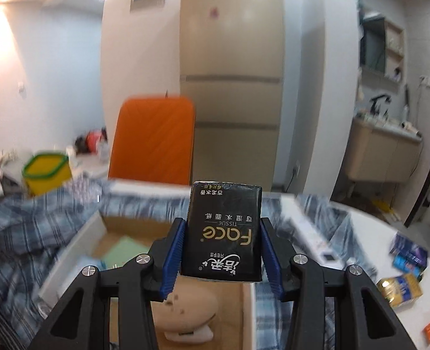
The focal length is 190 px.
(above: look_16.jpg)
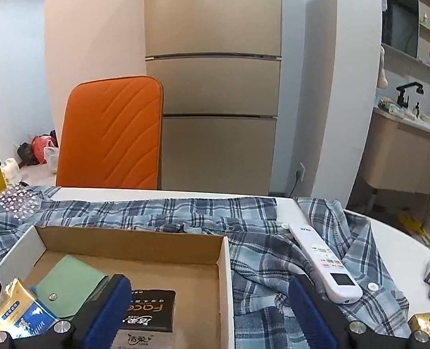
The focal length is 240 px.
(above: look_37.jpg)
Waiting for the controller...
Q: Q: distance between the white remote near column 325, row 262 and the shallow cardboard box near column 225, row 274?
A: approx. 10.8cm
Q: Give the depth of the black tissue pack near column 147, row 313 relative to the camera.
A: approx. 13.8cm
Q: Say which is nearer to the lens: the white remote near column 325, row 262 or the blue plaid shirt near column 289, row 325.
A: the blue plaid shirt
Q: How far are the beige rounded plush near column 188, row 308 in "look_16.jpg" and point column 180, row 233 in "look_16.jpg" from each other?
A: approx. 10.0cm
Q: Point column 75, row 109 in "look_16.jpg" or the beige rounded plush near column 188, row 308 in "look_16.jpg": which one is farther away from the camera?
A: point column 75, row 109 in "look_16.jpg"
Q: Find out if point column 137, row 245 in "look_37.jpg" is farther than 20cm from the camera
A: yep
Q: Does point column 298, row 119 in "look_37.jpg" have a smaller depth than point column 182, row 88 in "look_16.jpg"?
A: nope
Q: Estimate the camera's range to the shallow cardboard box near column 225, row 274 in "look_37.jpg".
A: approx. 19.9cm
